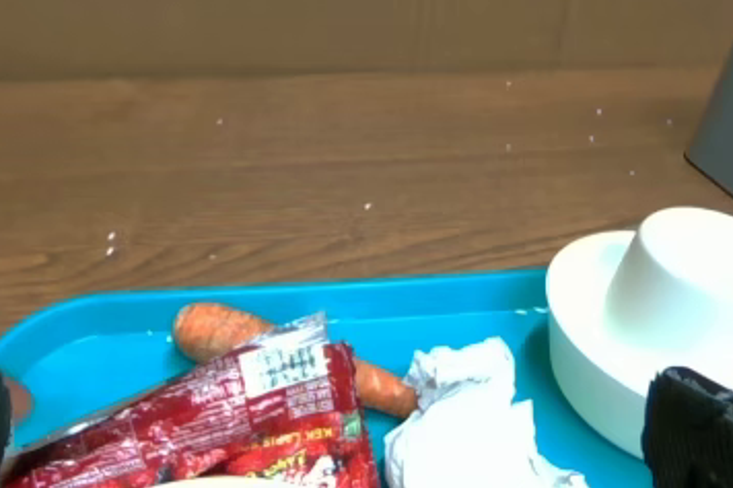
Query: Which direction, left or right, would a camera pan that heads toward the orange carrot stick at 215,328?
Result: Left
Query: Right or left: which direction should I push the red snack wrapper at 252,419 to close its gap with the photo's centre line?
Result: Right
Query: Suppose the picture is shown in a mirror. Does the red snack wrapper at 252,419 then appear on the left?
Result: No
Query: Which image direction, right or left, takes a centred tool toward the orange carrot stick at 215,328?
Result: Left
